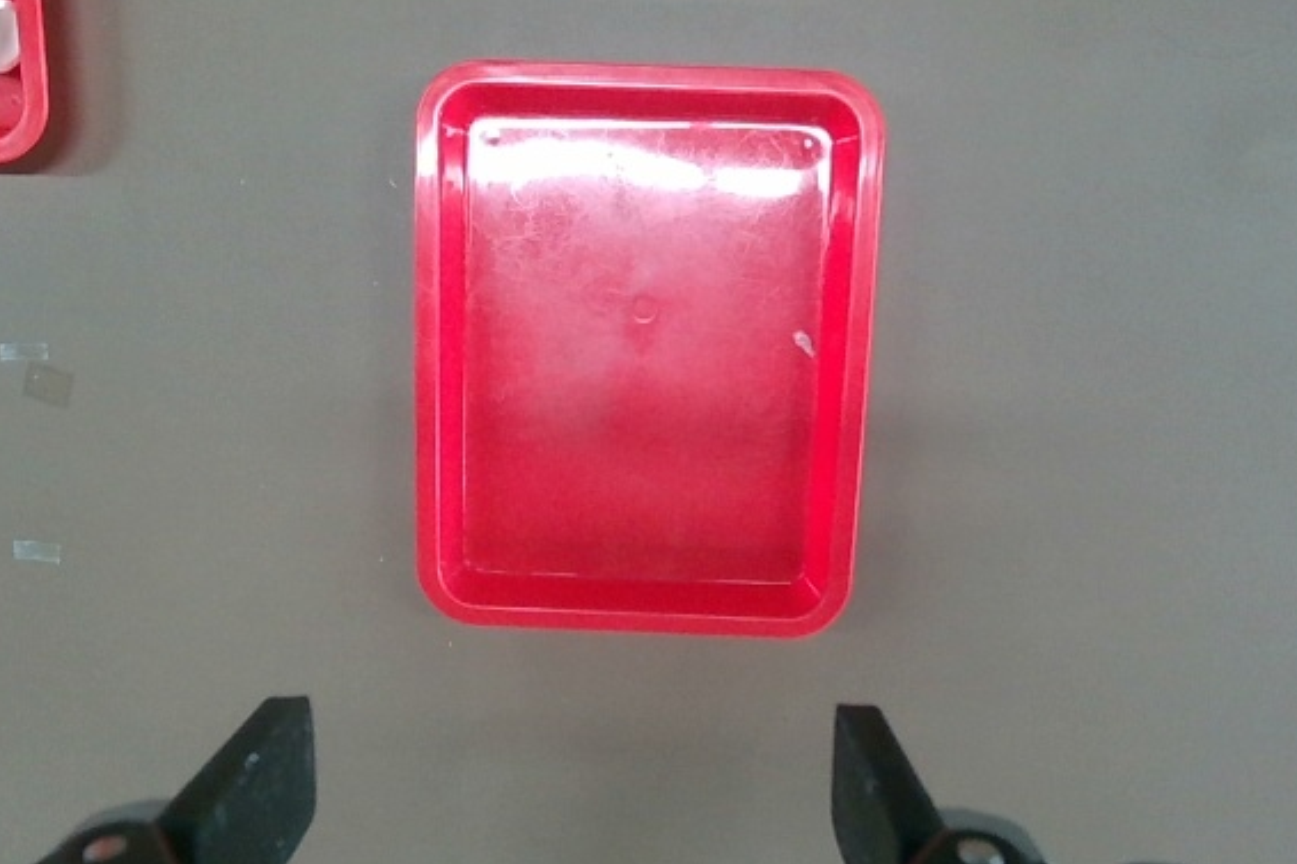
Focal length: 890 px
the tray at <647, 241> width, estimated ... 10.4 inches
